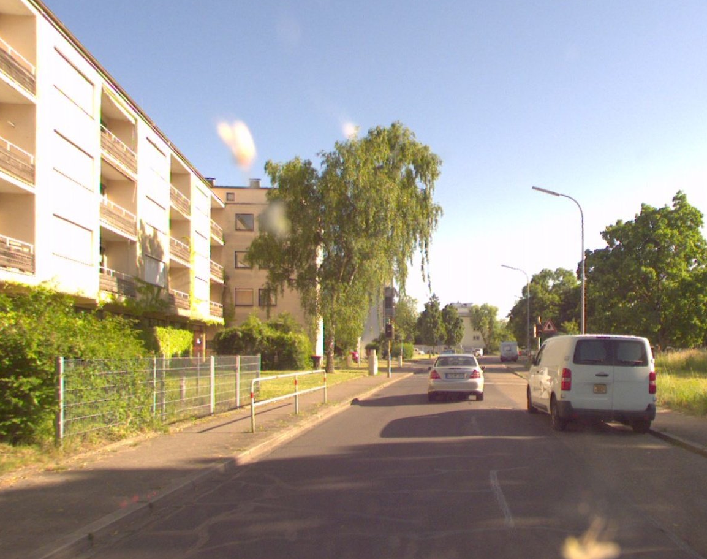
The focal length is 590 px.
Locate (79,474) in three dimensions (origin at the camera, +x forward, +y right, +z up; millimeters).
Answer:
(7517, -3223, -2342)

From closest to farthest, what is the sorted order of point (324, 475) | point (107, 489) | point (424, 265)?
point (107, 489)
point (324, 475)
point (424, 265)

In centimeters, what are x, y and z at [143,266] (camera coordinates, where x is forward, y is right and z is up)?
(3030, -968, 50)

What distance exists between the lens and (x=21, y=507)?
19.6 ft

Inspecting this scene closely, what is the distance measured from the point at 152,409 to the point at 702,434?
9.80 metres

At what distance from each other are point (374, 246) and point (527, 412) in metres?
15.4

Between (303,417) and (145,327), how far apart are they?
23116mm

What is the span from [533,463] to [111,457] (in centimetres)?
578

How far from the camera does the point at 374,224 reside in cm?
2932

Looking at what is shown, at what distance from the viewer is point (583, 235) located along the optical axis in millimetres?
26512

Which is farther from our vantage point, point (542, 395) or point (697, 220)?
point (697, 220)

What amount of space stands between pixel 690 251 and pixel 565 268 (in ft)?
101

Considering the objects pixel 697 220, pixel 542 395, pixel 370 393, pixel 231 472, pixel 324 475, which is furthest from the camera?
pixel 697 220

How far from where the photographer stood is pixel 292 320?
40.2 m

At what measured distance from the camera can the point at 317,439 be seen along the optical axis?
10.5 metres

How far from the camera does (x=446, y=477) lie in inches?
271

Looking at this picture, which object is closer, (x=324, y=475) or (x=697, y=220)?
(x=324, y=475)

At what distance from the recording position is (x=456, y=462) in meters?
7.69

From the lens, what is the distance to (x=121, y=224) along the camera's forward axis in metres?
28.9

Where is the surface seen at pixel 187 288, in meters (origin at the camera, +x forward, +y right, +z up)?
(37.24, -9.49, -0.64)

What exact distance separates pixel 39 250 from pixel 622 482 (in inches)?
773

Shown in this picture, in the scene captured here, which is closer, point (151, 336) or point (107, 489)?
point (107, 489)

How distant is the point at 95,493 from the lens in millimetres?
6570
